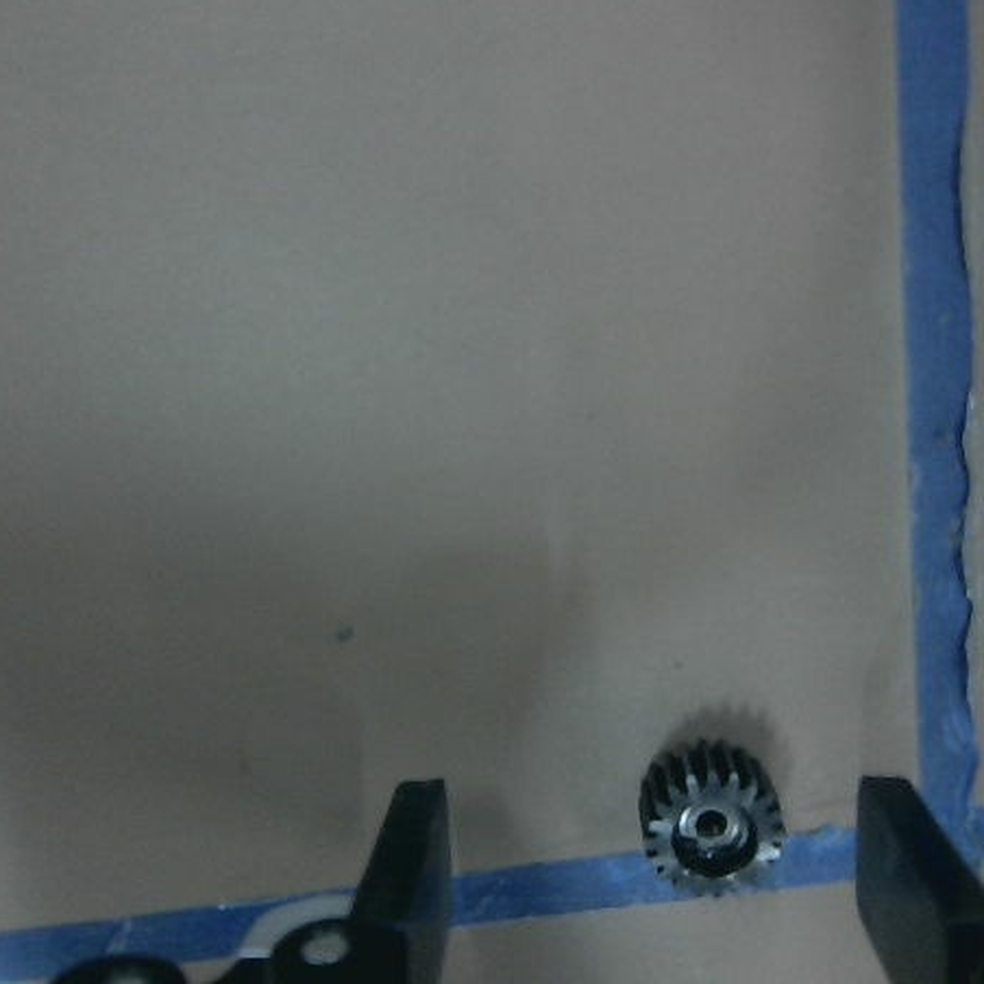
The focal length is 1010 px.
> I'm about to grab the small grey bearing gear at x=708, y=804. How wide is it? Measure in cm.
About 2.1 centimeters
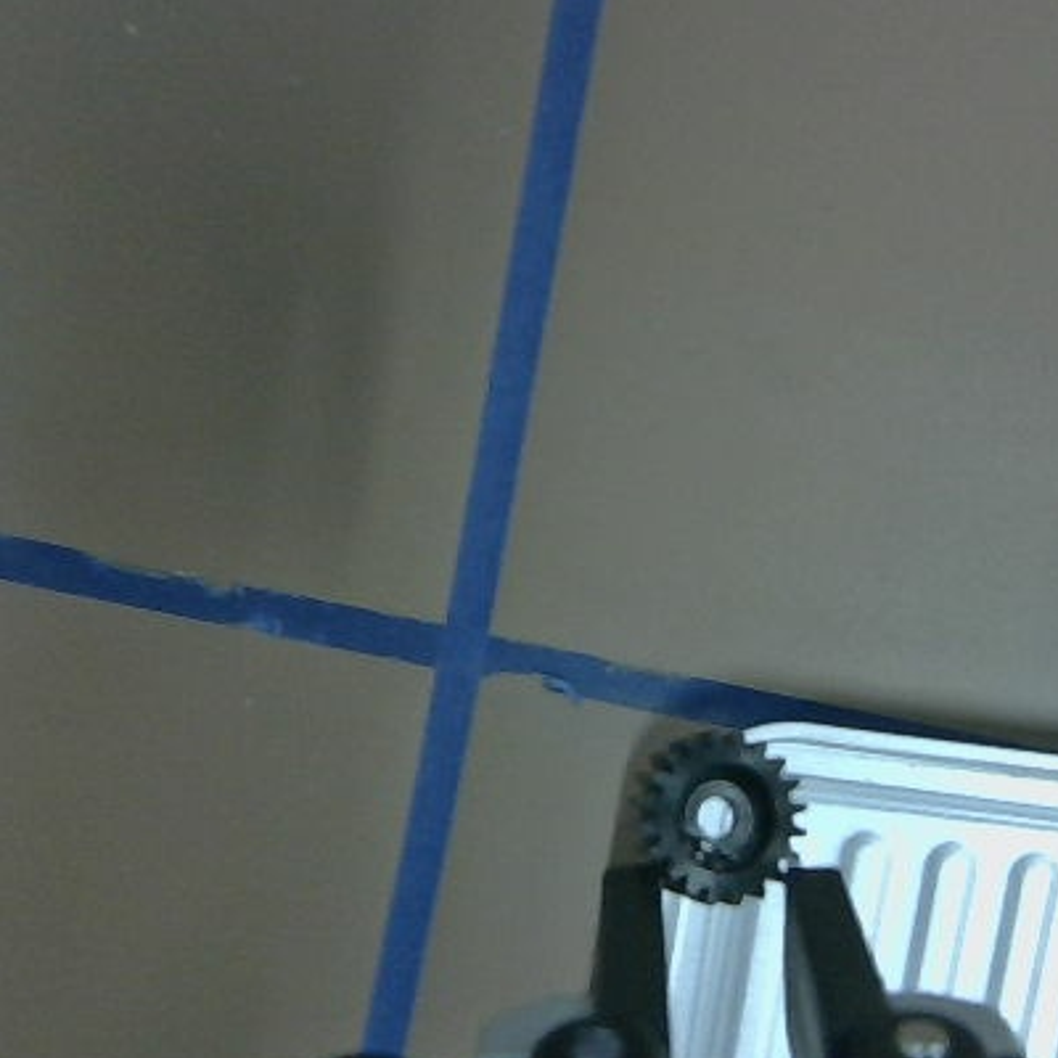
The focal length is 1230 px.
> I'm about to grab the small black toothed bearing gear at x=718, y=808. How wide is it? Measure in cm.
About 2.2 centimeters
